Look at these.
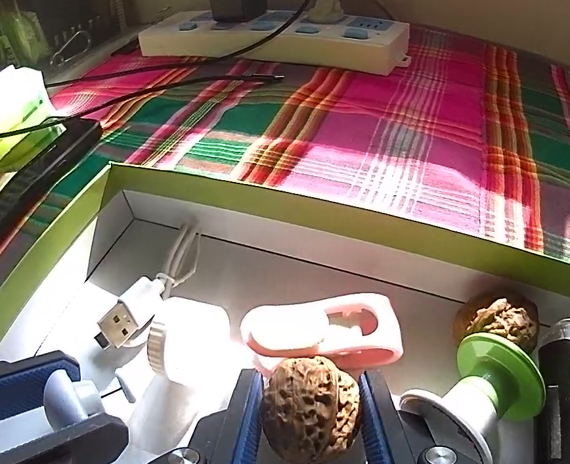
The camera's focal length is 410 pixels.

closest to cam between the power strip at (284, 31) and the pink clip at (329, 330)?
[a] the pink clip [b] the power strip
a
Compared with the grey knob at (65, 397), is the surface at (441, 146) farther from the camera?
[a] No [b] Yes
b
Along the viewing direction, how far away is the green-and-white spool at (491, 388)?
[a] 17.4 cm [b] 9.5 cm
b
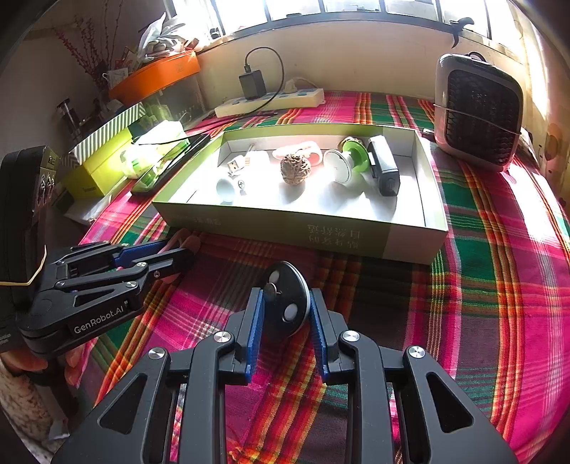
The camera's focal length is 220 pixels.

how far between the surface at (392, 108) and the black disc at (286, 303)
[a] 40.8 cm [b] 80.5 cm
a
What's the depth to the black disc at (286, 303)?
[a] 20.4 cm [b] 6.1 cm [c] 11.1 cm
c
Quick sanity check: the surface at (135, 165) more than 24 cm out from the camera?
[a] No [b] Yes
b
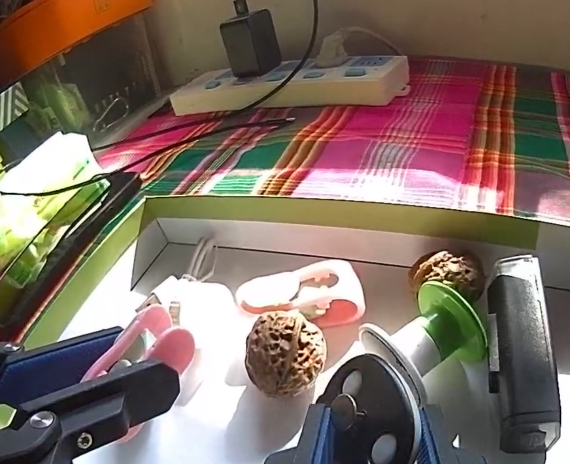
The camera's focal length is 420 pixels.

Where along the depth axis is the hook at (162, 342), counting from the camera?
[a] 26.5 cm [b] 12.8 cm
b
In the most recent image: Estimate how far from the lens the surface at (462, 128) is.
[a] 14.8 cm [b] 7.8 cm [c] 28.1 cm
c
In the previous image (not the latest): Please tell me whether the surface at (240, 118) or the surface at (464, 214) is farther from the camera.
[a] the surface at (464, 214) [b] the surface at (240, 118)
b
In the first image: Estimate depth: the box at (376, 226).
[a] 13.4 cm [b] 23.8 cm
a
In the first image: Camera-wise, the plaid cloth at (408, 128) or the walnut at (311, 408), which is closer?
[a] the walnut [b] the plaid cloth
a
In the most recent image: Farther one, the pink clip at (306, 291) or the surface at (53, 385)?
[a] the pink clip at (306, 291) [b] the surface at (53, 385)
a
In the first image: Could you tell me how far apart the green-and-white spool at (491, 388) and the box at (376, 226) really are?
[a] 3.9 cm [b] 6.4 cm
b
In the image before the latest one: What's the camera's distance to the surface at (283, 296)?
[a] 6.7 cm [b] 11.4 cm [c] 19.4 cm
b
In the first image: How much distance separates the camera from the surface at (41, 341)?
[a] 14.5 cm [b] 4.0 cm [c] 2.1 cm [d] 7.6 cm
a
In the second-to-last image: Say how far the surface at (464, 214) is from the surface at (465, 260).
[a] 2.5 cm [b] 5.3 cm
b
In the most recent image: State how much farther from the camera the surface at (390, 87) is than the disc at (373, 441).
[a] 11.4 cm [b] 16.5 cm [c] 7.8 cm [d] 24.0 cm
d
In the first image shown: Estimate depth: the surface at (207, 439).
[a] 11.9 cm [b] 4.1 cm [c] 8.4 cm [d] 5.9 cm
c
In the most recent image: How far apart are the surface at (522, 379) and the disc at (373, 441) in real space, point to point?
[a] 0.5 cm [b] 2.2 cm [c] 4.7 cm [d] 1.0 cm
c
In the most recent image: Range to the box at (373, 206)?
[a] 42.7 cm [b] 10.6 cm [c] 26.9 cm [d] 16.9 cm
d
